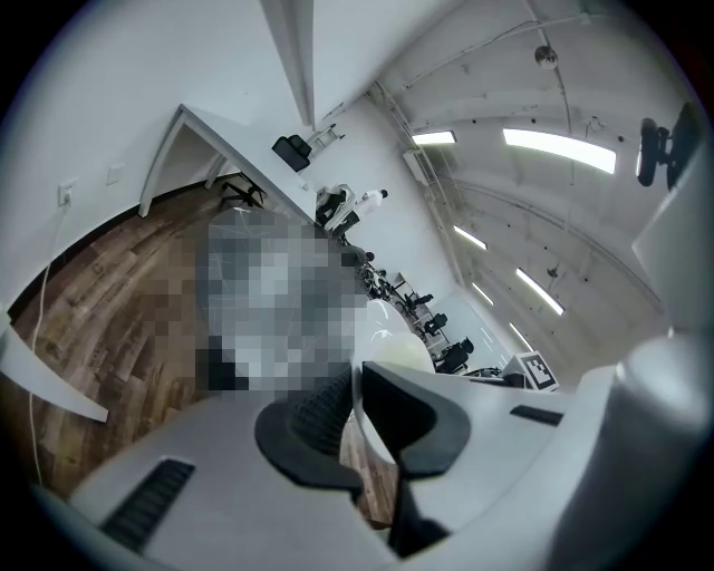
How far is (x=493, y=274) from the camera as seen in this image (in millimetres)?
5156

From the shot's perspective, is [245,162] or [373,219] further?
[373,219]

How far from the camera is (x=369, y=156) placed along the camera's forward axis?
12.253 feet

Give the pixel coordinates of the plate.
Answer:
(397, 352)

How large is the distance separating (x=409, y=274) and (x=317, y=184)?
4395mm

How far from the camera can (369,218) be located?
4670 millimetres

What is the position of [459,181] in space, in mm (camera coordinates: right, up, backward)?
(2508, 2392, -3372)

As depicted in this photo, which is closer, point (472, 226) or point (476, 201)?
point (476, 201)

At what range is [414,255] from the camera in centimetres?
570.6

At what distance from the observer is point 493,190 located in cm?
255.9

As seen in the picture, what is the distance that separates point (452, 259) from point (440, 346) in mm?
3187

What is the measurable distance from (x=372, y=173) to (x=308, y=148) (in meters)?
2.660

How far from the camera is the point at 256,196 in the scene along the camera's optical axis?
1.747m

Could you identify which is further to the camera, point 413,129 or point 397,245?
point 397,245

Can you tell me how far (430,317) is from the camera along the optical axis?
18.713 feet

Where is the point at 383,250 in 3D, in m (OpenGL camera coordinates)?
(0.884, 0.942, -5.356)

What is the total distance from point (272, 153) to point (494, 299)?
7666 millimetres

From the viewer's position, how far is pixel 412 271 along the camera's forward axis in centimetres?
609.5
